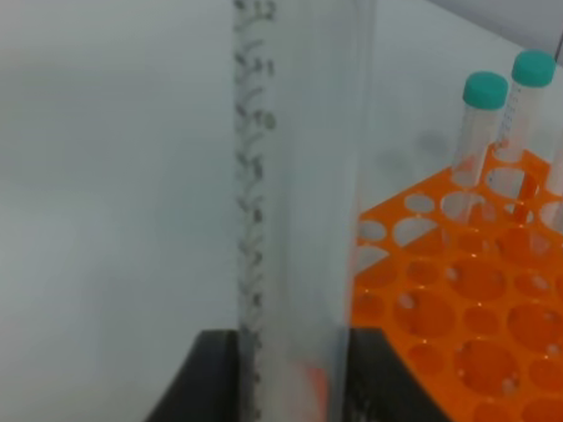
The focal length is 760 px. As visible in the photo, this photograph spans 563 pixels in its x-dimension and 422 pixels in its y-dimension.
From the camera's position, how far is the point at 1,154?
1.679 feet

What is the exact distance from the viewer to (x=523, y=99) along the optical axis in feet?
1.361

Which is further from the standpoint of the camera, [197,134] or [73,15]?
[73,15]

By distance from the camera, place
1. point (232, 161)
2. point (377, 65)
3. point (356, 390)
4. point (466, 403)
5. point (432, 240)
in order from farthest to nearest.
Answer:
point (377, 65), point (232, 161), point (432, 240), point (466, 403), point (356, 390)

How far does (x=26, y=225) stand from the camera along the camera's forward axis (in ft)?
1.526

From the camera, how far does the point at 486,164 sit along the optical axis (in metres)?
0.440

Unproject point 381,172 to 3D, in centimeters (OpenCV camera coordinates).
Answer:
(6.9, -2.6, 52.5)

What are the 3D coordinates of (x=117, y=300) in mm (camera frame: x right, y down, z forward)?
(-92, 50, 427)

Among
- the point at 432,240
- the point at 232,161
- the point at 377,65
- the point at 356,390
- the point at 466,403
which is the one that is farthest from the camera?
the point at 377,65

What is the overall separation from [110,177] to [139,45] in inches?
6.68

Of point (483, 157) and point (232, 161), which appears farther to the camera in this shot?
point (232, 161)

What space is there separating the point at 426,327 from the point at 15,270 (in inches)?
9.21

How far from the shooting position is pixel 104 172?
0.505 meters

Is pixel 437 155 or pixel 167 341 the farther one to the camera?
pixel 437 155

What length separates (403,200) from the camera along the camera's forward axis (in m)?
0.422

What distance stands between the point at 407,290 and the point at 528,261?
0.072m

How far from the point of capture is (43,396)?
0.106 meters

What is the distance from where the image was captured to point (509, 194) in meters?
0.442

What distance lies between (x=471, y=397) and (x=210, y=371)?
251 mm

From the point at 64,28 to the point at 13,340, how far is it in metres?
0.328

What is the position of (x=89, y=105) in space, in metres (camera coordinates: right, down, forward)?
(-0.143, -0.078, 0.560)

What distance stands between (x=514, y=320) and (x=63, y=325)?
0.766 feet

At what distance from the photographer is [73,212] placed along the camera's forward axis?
47.5 centimetres
